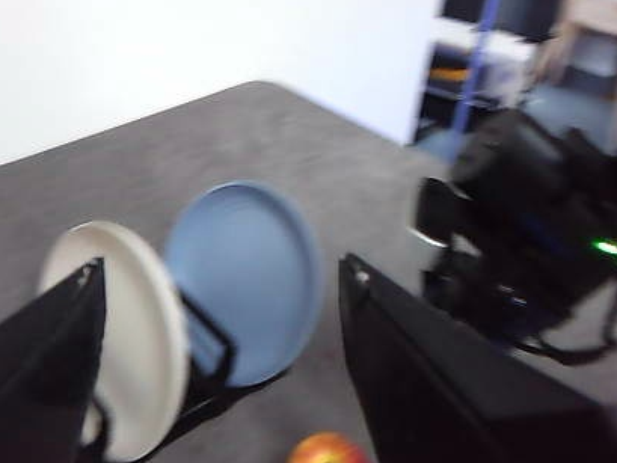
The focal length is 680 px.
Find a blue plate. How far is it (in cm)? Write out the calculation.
Position in the image: (240, 249)
Edge pixels: (208, 192), (297, 355)
Size in pixels = √((297 − 208)² + (355 − 192)²) = 186 px
Physical size ≈ 19.1 cm
Depth = focal length × physical size / size in pixels = 680 × 19.1 / 186 = 69.8 cm
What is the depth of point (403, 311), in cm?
10.6
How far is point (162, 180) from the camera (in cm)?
98.2
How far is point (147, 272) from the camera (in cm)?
54.7
